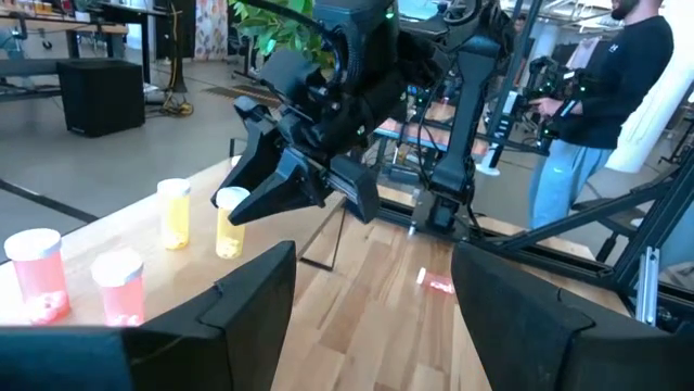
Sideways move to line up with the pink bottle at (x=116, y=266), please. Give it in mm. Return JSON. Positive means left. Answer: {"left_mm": 153}
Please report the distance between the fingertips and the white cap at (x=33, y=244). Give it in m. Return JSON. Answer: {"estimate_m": 0.232}
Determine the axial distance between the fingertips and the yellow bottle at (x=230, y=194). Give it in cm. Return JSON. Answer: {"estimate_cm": 19.4}
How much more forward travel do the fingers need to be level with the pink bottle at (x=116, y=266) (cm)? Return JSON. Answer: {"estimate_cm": 9.0}
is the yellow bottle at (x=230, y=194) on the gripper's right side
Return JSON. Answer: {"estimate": false}
